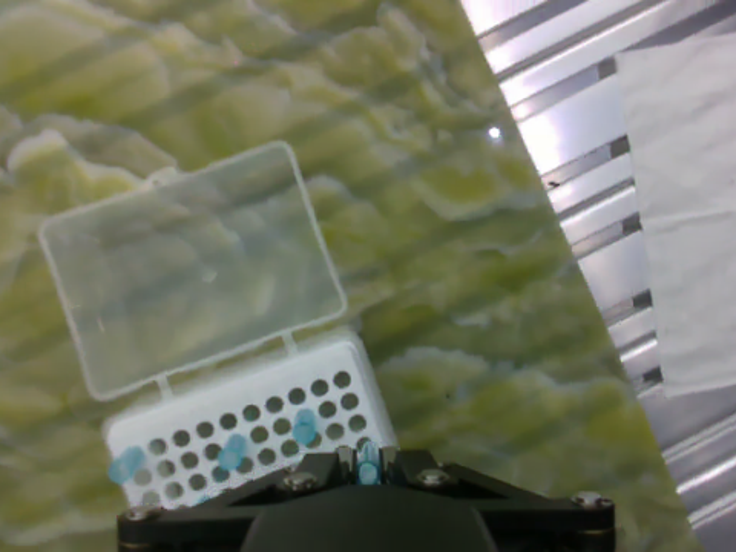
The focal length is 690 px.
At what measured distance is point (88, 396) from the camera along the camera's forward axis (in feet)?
1.162

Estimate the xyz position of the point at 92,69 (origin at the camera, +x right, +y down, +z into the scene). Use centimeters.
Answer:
(-13.5, -10.1, 34.4)

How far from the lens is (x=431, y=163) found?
1.165 ft

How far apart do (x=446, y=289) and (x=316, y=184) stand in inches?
3.40

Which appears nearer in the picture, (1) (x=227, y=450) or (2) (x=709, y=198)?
(1) (x=227, y=450)

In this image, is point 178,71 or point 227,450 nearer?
point 227,450

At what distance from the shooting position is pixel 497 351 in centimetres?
36.4

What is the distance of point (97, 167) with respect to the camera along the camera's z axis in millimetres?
347

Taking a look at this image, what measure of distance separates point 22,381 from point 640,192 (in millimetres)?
331

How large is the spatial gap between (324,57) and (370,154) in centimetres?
5.3

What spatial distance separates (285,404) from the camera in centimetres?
30.4

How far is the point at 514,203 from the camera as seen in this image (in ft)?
1.177

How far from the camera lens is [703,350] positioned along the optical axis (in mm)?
370

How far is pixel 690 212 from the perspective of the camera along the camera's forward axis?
1.196ft

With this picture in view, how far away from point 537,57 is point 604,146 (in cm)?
5.8

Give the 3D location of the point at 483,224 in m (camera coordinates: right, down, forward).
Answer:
(0.060, -0.027, 0.359)

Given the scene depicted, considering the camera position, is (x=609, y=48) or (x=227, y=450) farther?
(x=609, y=48)

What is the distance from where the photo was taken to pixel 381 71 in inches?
13.80

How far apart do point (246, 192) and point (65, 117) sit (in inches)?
3.73

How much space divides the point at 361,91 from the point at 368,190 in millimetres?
50

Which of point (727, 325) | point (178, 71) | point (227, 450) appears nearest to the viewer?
point (227, 450)

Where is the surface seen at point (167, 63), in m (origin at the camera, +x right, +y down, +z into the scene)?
(-0.099, -0.105, 0.345)

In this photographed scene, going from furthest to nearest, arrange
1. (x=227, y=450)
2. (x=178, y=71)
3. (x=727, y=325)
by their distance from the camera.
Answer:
1. (x=727, y=325)
2. (x=178, y=71)
3. (x=227, y=450)
